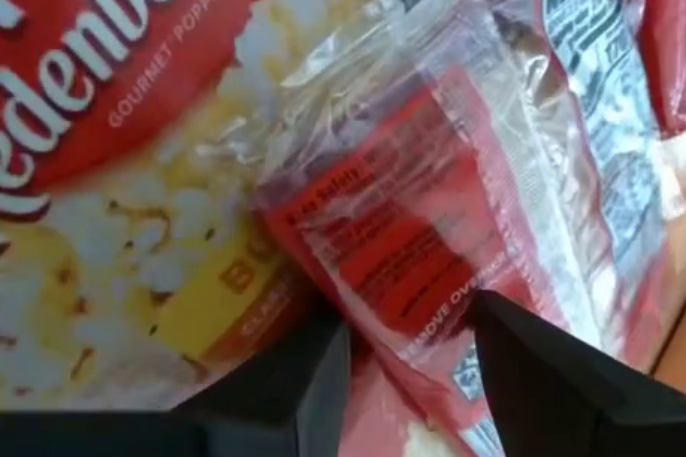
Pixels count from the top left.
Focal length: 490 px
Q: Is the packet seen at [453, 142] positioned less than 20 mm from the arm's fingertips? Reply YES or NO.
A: NO.
